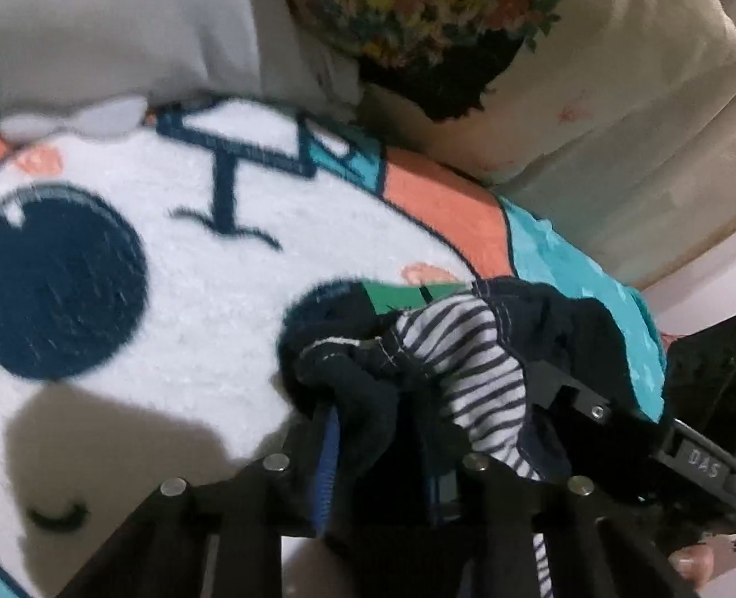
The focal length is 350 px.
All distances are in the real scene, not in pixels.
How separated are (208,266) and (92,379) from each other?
7.0 cm

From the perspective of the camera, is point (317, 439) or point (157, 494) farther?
point (317, 439)

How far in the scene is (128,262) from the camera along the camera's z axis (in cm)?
11.8

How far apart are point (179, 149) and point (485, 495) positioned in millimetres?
203

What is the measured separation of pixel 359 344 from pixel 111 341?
95 millimetres

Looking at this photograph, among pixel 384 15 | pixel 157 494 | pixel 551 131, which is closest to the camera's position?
pixel 157 494

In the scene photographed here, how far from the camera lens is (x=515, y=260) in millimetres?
279

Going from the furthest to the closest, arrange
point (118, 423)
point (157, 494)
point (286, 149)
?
point (286, 149) → point (118, 423) → point (157, 494)

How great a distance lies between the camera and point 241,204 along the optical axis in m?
0.161

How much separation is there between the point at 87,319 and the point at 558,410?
193 mm

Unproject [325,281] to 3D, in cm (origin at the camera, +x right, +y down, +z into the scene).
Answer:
(-2.0, -0.8, 16.6)

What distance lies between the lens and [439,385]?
0.384 ft

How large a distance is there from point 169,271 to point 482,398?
132 mm

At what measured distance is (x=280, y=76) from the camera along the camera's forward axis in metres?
0.186

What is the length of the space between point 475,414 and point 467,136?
0.220 metres

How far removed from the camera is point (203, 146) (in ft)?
0.541

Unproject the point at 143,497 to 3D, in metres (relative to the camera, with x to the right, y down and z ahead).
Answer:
(-0.075, 0.065, 0.082)

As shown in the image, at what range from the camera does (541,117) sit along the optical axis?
0.209 m

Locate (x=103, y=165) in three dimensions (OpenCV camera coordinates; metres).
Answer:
(-0.135, -0.069, 0.128)

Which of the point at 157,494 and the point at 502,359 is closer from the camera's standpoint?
the point at 157,494

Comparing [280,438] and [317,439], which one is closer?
[317,439]

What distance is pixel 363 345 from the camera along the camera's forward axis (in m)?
0.123

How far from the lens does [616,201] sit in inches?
14.98
